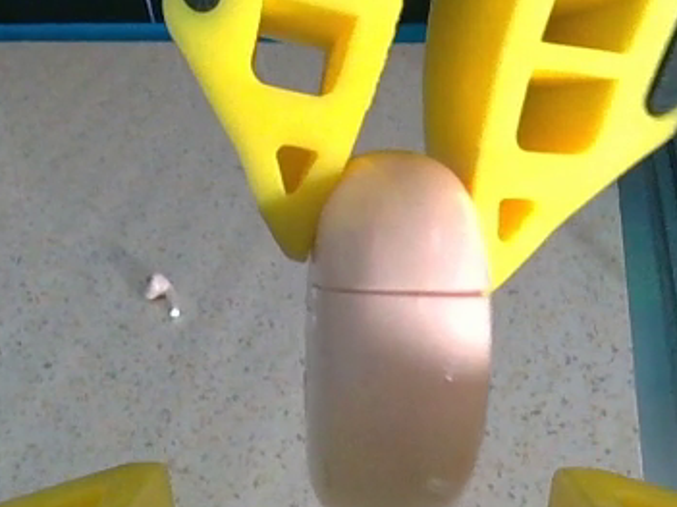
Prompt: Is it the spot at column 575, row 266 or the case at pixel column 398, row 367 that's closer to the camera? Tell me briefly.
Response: The case at pixel column 398, row 367 sits closer.

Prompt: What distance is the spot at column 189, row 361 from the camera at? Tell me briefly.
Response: Looks like 38.3 centimeters.

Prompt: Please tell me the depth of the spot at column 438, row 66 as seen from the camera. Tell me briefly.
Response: Depth: 11.0 centimeters.

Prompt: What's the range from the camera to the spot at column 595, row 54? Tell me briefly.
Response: Roughly 8.5 centimeters from the viewpoint.

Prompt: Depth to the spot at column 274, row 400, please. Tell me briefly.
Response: Approximately 35.7 centimeters.

